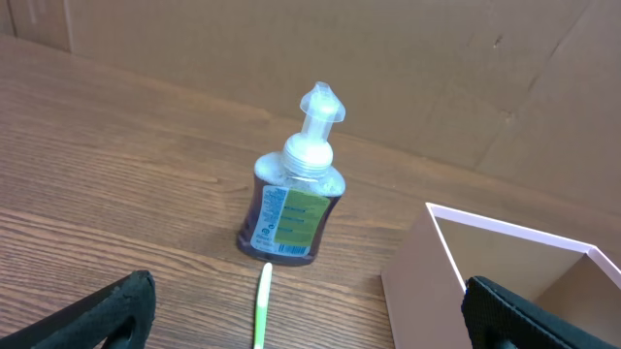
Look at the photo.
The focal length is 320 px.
Prompt: Please identify which of the bottle and the green toothbrush is closest to the gripper fingertips.
A. the green toothbrush
B. the bottle
Response: B.

